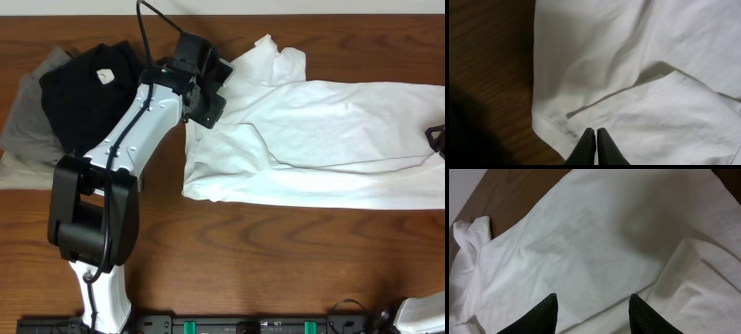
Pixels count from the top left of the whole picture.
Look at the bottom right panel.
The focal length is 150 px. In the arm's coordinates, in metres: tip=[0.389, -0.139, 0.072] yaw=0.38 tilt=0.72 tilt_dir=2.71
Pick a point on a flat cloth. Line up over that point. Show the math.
Flat cloth: at (599, 237)
Spot straight below the gripper: (630, 287)
Gap right in the picture ≈ -0.040 m
Gap up in the picture ≈ 0.057 m
Picture right, in the arm's axes = (cos(yaw), sin(yaw)) = (cos(0.38), sin(0.38)) = (0.929, 0.371)
Picture up, in the arm's axes = (-sin(yaw), cos(yaw)) = (-0.371, 0.929)
Move = gap right × picture right + gap up × picture up = -0.040 × (0.929, 0.371) + 0.057 × (-0.371, 0.929) = (-0.058, 0.038) m
Target = tip + move = (0.389, -0.139) + (-0.058, 0.038) = (0.331, -0.101) m
Distance to move = √((-0.058)² + 0.038²) = 0.069 m
Lined up before moving (within 0.02 m)? 0.069 ≥ 0.02, so no
